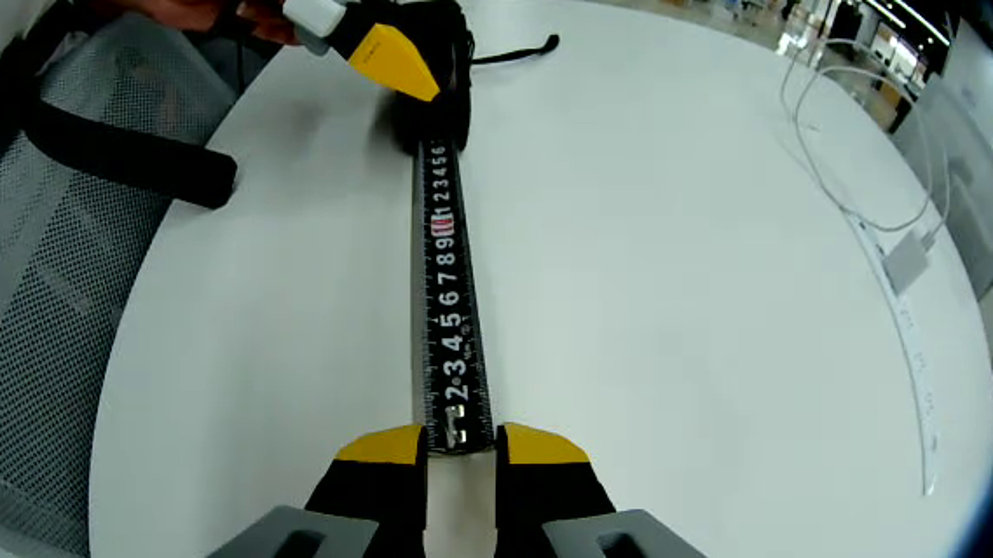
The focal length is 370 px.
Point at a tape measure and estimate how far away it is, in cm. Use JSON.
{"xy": [452, 412], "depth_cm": 11.4}
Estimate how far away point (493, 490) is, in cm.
11.6
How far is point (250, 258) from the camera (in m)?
0.181
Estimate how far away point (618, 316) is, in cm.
16.0
